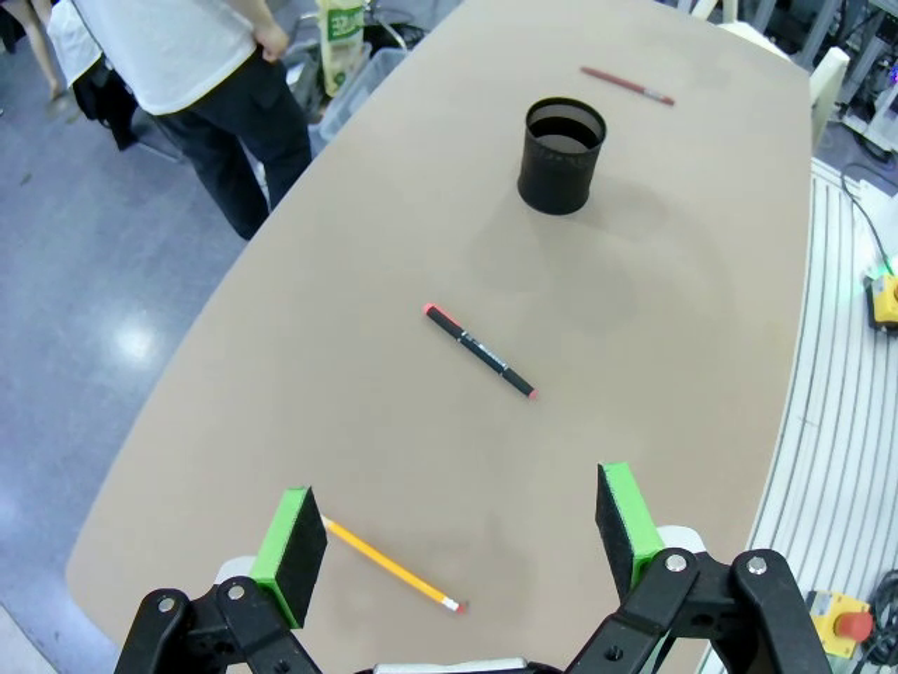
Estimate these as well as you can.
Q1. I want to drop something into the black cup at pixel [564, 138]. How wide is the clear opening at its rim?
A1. 3.0 in.

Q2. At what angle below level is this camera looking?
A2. 67 deg.

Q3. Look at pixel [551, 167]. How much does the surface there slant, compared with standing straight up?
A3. 1 deg.

